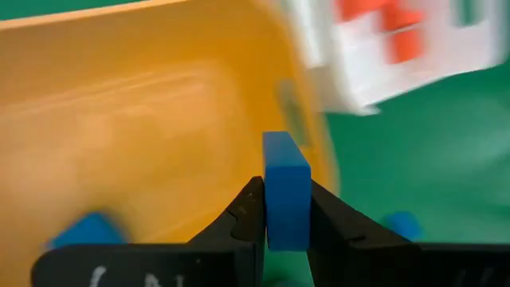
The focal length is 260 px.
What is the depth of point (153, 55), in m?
0.162
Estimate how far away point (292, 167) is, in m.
0.080
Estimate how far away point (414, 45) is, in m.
0.279
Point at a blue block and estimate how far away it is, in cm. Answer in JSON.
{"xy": [288, 190], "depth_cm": 8.1}
